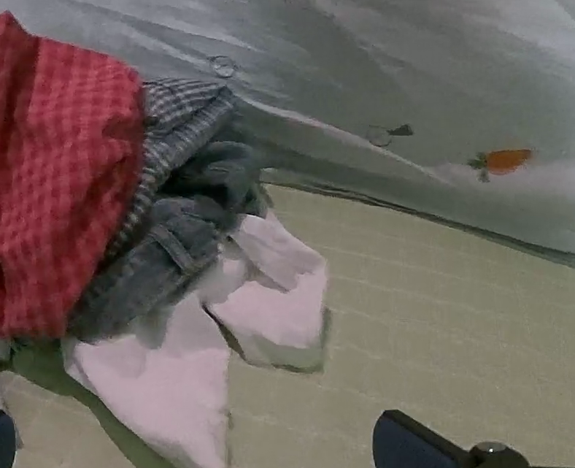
The z-distance from the camera to the red checked garment located at [5, 186] is 0.373 metres.
Between the spot at pixel [99, 90] and the blue checked shirt located at [187, 102], the one that lies farther from the camera is the blue checked shirt located at [187, 102].
In terms of distance to the camera, between the white cloth located at [187, 383] and the green grid mat located at [450, 332] the larger belongs to the green grid mat.
The picture puts the spot at pixel [92, 334] at a depth of 0.361 metres.
The spot at pixel [425, 230] sits 0.624 metres from the camera.
